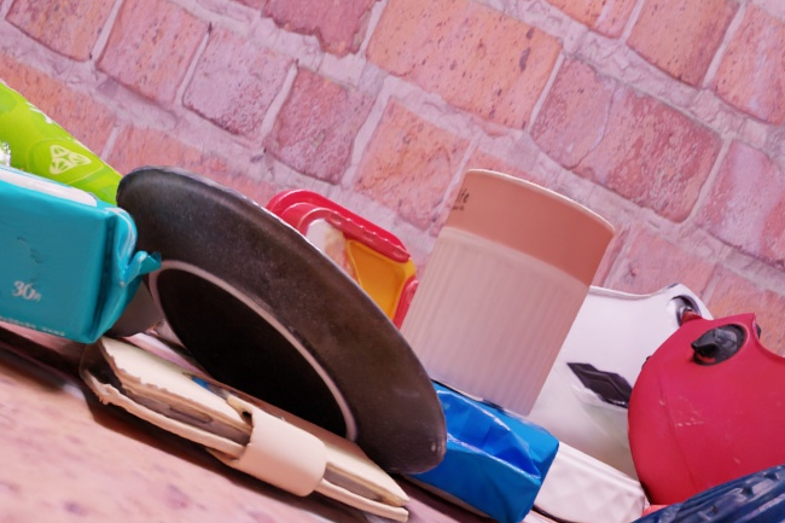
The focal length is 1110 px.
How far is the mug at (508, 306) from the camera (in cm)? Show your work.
Opposite edges: (545, 188), (457, 390)
Physical span ≈ 11.7 cm
Span in pixels = √((545 − 457)² + (390 − 188)²) = 220 px
Depth = focal length × physical span / span in pixels = 1110 × 11.7 / 220 = 59.0 cm
